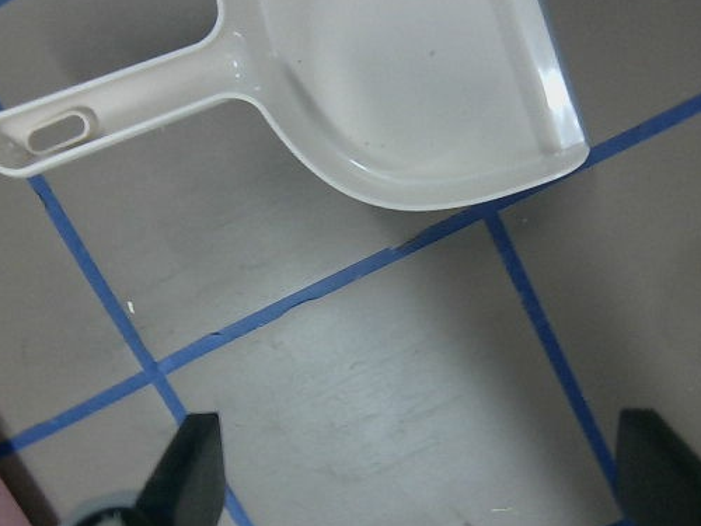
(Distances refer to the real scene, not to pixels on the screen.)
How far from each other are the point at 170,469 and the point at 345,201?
0.299 meters

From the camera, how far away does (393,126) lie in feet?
1.235

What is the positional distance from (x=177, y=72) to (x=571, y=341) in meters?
0.277

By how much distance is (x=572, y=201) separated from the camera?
0.394 meters

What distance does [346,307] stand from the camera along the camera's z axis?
0.406m

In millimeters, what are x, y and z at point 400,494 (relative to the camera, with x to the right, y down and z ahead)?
(32, 149, 414)

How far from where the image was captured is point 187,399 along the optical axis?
1.366 ft

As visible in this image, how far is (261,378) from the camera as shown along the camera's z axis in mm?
413

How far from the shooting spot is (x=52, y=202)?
410mm

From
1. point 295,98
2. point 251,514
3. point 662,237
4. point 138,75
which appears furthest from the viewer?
point 251,514

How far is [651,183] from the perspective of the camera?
391 mm

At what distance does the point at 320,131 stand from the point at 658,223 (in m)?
0.212

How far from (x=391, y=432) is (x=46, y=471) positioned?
0.747 feet

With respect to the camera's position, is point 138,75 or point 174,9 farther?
point 174,9

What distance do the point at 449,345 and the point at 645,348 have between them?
0.122m

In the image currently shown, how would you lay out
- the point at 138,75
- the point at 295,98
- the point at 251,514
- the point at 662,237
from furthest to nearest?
the point at 251,514, the point at 662,237, the point at 295,98, the point at 138,75

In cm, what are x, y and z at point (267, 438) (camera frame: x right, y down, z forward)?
(-5.4, 11.3, 41.6)

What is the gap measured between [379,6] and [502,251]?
16.1 cm

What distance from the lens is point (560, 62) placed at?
1.201 ft

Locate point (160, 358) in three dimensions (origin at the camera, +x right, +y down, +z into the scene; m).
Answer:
(-0.121, 0.061, 0.415)

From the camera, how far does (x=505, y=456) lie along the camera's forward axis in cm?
40.9

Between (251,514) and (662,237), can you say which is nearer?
(662,237)
